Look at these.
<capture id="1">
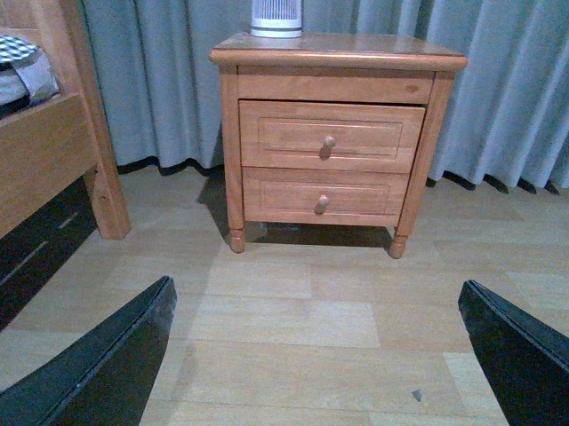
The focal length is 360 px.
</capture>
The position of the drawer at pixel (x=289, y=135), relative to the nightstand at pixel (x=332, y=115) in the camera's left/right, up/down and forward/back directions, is 85 millimetres left, 33 millimetres down and 24 millimetres forward.
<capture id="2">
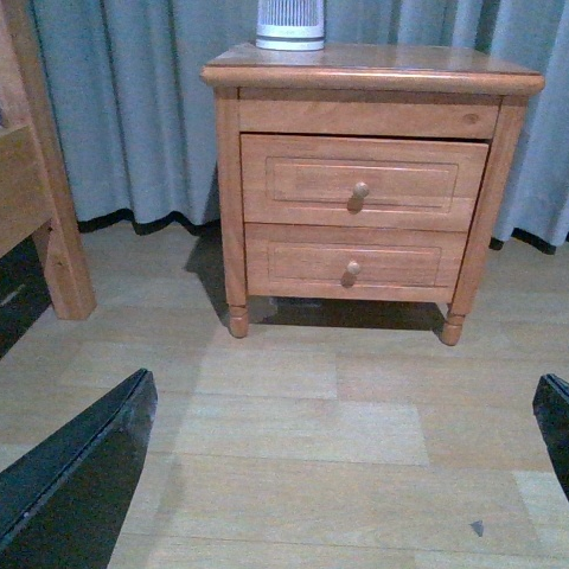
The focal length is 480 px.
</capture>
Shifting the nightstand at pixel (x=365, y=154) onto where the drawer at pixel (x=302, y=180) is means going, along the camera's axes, 92 millimetres left, 33 millimetres down and 24 millimetres forward.
